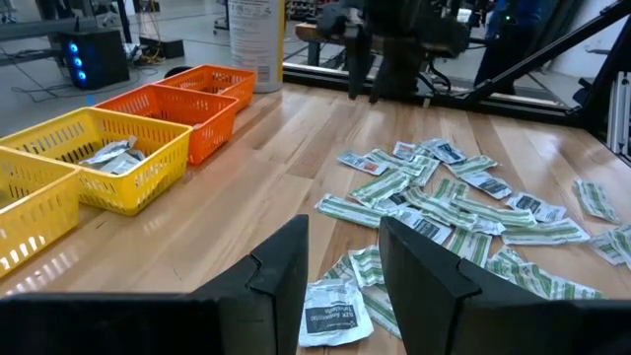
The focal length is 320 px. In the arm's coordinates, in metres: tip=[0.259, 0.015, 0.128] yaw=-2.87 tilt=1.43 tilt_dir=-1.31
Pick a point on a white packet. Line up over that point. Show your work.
White packet: at (334, 311)
Spot straight below the gripper: below the image
Gap right in the image ≈ 0.015 m
Gap up in the image ≈ 0.077 m
Image right, in the arm's axes = (cos(yaw), sin(yaw)) = (cos(-2.87), sin(-2.87)) = (-0.963, -0.268)
Image up, in the arm's axes = (-sin(yaw), cos(yaw)) = (0.268, -0.963)
Move = gap right × image right + gap up × image up = 0.015 × (-0.963, -0.268) + 0.077 × (0.268, -0.963) = (0.006, -0.078) m
New position = tip + move = (0.259, 0.015) + (0.006, -0.078) = (0.265, -0.063) m
Distance to move = √(0.006² + (-0.078)²) = 0.078 m
Lined up to begin with (within 0.02 m)? 0.078 ≥ 0.02, so no
